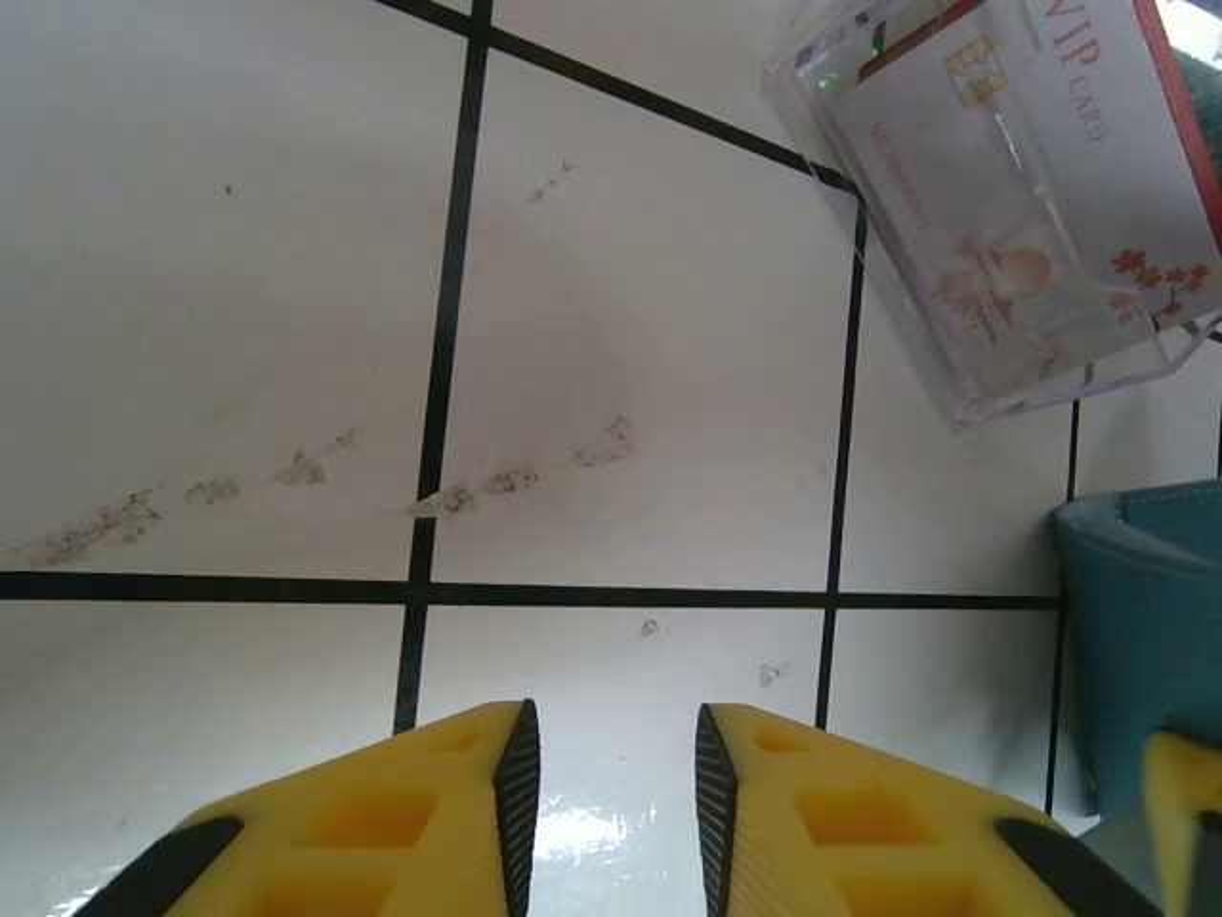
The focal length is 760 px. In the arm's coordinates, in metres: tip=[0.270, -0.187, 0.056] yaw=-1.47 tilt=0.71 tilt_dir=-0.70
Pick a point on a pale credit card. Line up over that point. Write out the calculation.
Pale credit card: at (1033, 172)
Where the gripper would land: (473, 657)
Gap right in the picture ≈ 0.111 m
Gap up in the picture ≈ 0.097 m
Picture right, in the arm's axes = (cos(yaw), sin(yaw)) = (cos(-1.47), sin(-1.47)) = (0.101, -0.995)
Picture up, in the arm's axes = (-sin(yaw), cos(yaw)) = (0.995, 0.101)
Move = gap right × picture right + gap up × picture up = 0.111 × (0.101, -0.995) + 0.097 × (0.995, 0.101) = (0.108, -0.101) m
Goal = tip + move = (0.270, -0.187) + (0.108, -0.101) = (0.378, -0.288) m
Length of the move = √(0.108² + (-0.101)²) = 0.148 m
Already lined up (within 0.02 m)? 0.148 ≥ 0.02, so no
